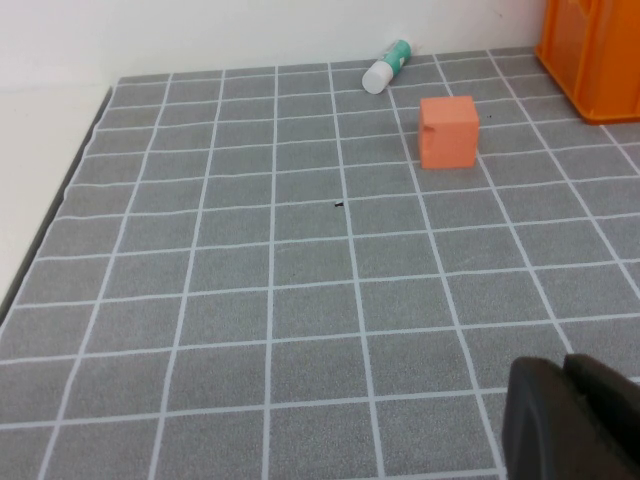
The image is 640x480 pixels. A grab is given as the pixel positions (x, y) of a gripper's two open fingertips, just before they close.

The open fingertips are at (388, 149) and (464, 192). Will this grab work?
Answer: No

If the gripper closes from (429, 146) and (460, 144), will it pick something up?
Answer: No

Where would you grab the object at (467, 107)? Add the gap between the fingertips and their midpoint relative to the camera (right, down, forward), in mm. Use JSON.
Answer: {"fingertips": [[403, 148], [485, 143]], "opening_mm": 59, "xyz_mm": [93, -75, 440]}

